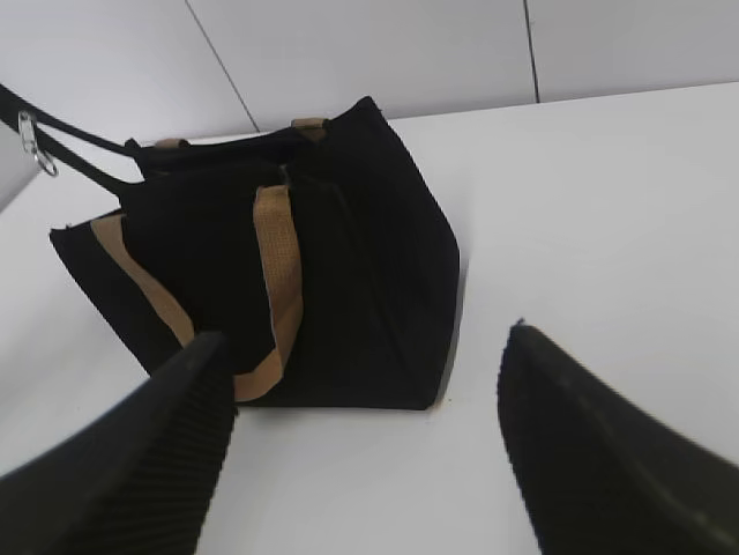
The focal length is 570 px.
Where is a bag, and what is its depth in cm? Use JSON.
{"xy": [301, 242], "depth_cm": 35.8}
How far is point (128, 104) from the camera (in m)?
0.83
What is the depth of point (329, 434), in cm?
43.7
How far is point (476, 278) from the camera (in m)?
0.49
